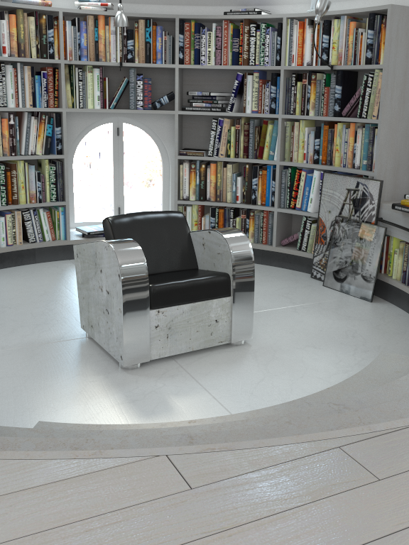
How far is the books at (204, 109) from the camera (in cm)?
550.1
